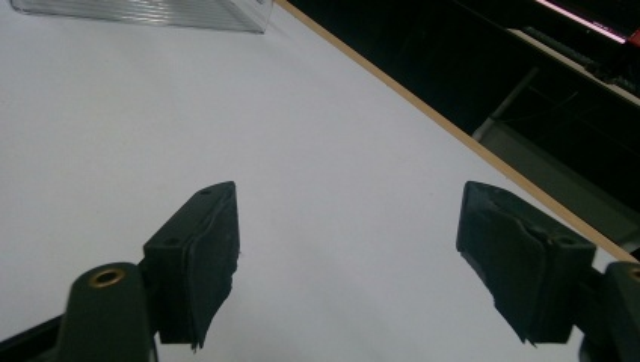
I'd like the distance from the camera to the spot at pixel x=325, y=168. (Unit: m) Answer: Around 0.272 m.
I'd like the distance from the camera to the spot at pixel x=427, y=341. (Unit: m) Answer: Around 0.191 m.
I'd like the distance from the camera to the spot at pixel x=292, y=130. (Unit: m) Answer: Around 0.293 m.
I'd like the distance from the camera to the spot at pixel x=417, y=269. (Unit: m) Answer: Around 0.230 m.
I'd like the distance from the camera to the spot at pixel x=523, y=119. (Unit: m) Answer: Around 1.537 m.
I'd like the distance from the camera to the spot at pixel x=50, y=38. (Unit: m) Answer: Around 0.254 m.
